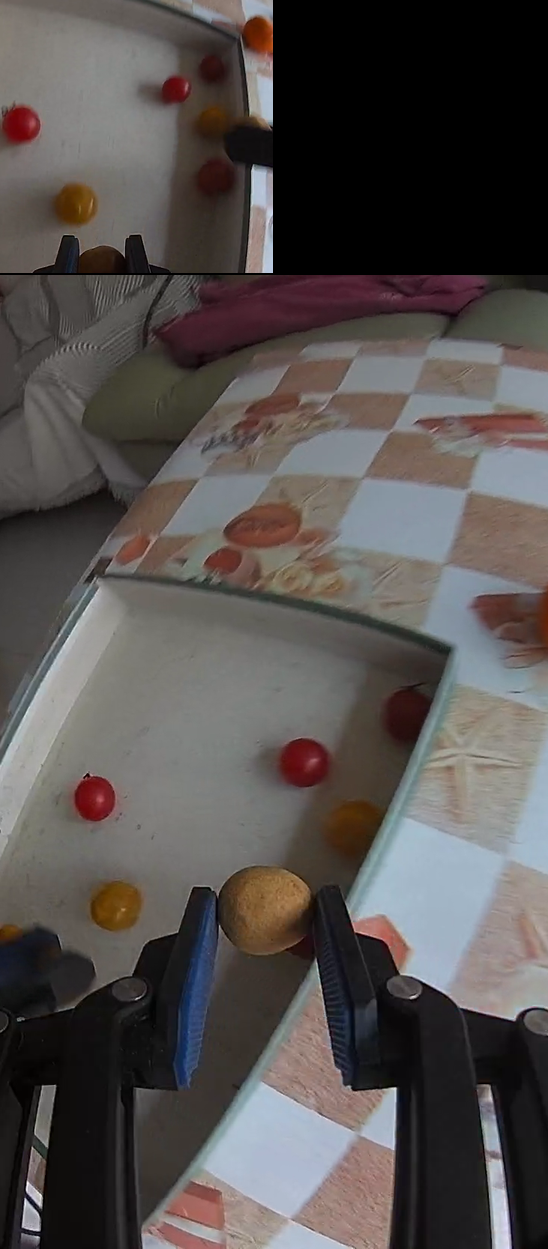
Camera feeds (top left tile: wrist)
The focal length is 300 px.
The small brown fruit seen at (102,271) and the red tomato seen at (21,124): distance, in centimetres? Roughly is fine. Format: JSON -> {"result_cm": 9}
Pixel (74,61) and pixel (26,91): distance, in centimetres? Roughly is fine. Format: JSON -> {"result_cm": 4}
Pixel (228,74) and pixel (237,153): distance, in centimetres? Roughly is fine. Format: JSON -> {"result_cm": 11}
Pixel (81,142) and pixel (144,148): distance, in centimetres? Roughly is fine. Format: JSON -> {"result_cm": 4}
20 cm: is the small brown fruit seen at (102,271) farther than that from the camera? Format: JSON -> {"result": false}
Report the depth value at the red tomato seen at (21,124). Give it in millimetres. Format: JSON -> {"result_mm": 152}
